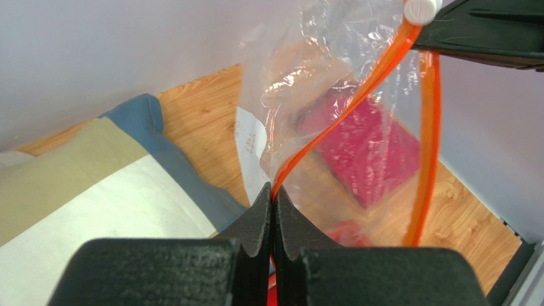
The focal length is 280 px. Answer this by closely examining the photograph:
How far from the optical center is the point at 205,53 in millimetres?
592

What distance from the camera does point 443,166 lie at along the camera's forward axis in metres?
0.644

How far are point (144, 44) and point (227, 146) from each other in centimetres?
23.4

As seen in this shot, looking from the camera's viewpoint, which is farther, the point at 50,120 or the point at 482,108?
the point at 482,108

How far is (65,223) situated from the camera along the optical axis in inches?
11.82

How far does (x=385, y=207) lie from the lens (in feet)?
1.834

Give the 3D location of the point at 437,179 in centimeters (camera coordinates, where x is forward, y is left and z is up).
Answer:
(62.3, -37.5, -6.0)

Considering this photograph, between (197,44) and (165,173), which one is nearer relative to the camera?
(165,173)

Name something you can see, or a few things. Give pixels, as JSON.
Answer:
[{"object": "red-orange zipper strip", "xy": [370, 84]}]

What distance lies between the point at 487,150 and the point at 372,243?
340 millimetres

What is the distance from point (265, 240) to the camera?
79 mm

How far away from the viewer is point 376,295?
30 millimetres

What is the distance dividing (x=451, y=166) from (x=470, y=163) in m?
0.040

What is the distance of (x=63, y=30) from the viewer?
0.390m

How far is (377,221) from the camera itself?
0.541m

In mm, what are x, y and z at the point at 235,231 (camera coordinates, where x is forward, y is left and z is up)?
(86, 11, -24)

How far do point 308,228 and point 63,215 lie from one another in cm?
32.5
